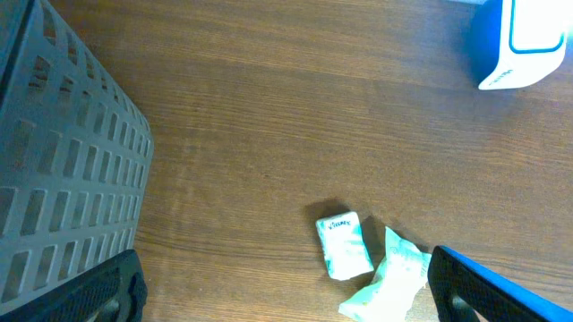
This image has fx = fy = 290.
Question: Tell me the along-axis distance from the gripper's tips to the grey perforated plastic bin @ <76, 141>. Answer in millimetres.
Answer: Roughly 127 millimetres ahead of the tips.

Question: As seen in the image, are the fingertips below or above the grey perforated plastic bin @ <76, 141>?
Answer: In the image, the fingertips are below the grey perforated plastic bin @ <76, 141>.

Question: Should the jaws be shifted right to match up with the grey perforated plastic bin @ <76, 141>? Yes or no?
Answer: no

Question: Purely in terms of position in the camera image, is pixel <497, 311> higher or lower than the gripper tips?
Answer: In the camera image, pixel <497, 311> appears lower than the gripper tips.

